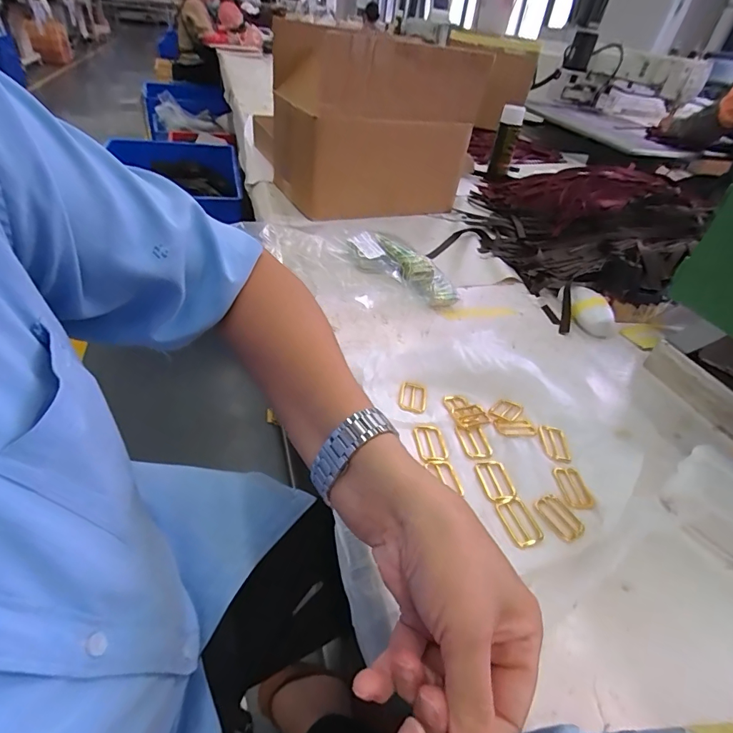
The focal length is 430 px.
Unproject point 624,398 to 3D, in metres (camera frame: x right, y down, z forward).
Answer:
(0.343, 0.042, 0.571)

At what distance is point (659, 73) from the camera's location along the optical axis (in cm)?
179.8

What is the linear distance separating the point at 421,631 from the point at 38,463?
0.222 m

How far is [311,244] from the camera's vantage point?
65.6 centimetres

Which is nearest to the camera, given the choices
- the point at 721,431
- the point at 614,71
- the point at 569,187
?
the point at 721,431

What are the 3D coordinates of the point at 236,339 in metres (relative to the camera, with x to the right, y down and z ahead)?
(-0.101, -0.021, 0.332)

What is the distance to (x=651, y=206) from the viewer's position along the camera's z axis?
3.124 feet

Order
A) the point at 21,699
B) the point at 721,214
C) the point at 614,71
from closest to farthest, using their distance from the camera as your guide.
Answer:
1. the point at 21,699
2. the point at 721,214
3. the point at 614,71

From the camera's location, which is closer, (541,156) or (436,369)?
(436,369)

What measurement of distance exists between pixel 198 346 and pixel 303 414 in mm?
1313

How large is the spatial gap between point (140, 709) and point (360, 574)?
0.526 ft

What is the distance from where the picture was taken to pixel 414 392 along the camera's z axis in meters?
0.526

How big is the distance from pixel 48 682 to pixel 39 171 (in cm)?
24.1

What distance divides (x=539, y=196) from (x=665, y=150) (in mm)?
824

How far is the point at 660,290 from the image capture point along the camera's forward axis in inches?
26.51

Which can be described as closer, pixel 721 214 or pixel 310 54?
pixel 721 214

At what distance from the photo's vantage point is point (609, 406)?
55.6cm

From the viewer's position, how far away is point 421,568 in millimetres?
221

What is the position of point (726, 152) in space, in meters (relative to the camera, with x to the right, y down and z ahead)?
(1.283, -0.762, 1.526)

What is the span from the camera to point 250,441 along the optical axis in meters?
1.406

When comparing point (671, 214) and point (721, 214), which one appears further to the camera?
point (671, 214)

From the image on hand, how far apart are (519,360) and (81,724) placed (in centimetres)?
51.8

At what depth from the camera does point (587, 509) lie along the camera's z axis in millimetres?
407
